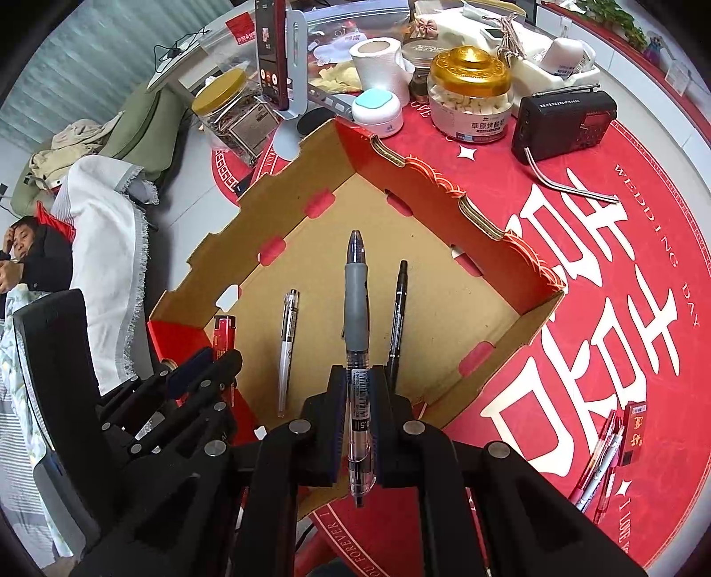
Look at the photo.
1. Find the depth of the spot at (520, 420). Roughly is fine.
That's 20 centimeters.
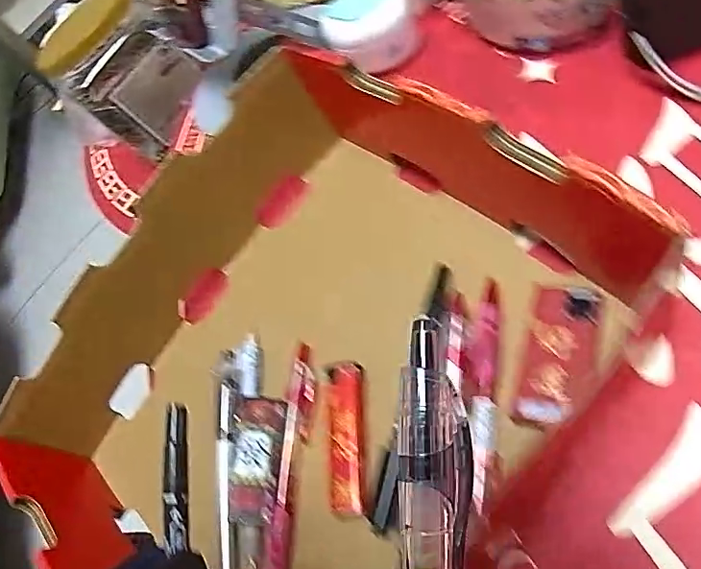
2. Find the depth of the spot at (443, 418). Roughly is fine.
That's 11 centimeters.
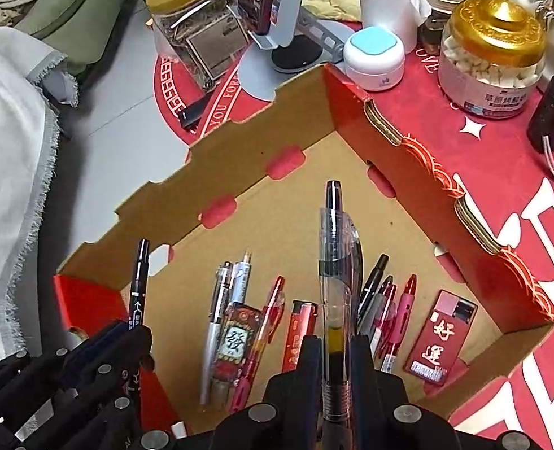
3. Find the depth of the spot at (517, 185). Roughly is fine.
That's 26 centimeters.
